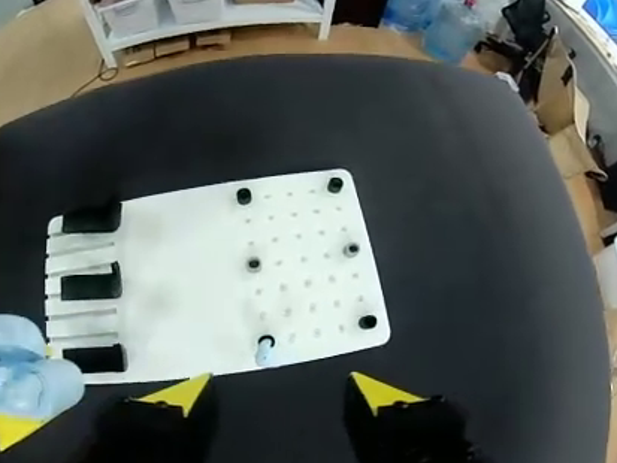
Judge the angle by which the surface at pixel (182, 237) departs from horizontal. 1 degree
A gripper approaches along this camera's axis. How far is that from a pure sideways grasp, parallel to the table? 67 degrees
